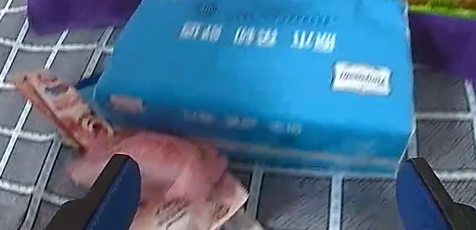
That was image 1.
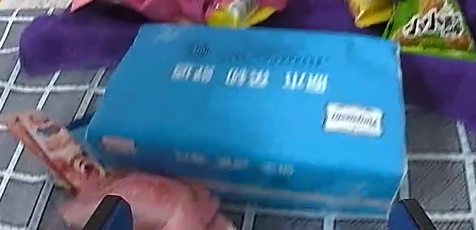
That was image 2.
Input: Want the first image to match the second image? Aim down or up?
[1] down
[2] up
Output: [2]
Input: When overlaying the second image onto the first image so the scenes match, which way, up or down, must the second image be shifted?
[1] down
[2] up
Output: [2]
